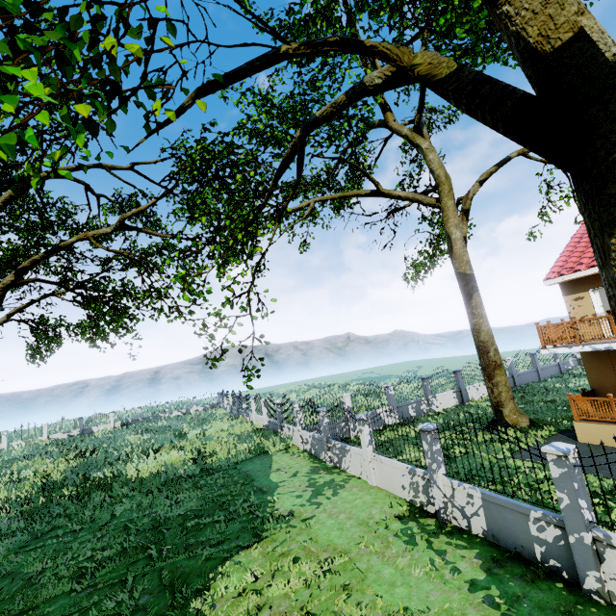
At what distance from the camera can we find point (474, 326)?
623 inches

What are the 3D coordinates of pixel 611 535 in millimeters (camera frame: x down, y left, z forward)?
(3762, -5018, 5090)

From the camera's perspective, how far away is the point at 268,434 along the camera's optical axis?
66.7 ft

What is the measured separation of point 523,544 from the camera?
6387 mm

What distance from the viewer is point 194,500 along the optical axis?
11672mm

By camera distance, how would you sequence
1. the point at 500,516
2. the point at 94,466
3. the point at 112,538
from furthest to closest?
the point at 94,466
the point at 112,538
the point at 500,516

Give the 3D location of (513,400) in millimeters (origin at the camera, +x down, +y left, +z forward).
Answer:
(4604, -10185, 15266)

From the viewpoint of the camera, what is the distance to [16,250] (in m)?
18.1

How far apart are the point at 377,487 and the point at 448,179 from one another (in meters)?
15.5

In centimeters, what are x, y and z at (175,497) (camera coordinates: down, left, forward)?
(741, 518, 1206)

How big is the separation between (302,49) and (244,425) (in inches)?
1040

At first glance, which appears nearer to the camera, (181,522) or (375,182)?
(181,522)

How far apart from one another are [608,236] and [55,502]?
65.8 feet

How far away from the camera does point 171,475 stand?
1457 cm

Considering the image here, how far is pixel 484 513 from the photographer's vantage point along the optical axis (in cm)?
713

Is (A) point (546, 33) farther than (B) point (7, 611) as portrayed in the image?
No

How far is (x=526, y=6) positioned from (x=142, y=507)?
16097 mm

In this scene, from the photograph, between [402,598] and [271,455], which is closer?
[402,598]

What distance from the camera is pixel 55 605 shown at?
697cm

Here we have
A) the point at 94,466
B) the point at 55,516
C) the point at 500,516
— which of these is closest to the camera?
the point at 500,516

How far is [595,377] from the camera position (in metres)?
13.3

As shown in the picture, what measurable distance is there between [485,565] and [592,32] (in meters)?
8.38

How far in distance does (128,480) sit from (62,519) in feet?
9.94
